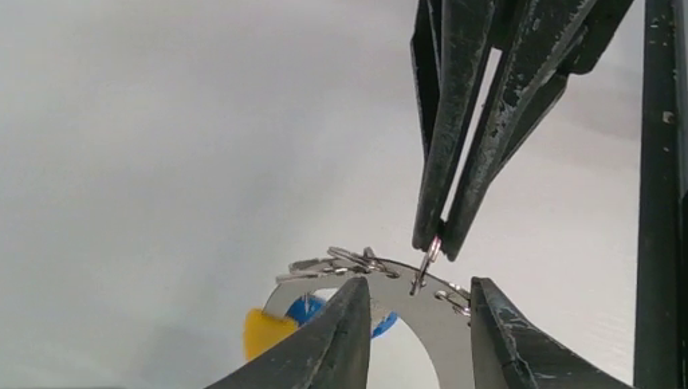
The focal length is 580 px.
**Find the real distance, not the image one, between the point at (294,376) and the point at (635,232).**
34.9 cm.

**Please tell me whether the point at (156,117) or the point at (635,232) is farther from the camera.**
The point at (156,117).

**Okay, how far behind the point at (420,171) does the point at (185,2) sit?**
12.5 cm.

**What's the depth of the point at (681,90) in this frame?**
48.0 cm.

**what is distance of the point at (294,376) to the camera**
8.5 cm.

**Depth reading at the point at (284,345)?**
10.1 cm.

**If you stretched a string from the point at (185,2) straight to the point at (284,345), how long would it be?**
47.8 cm.

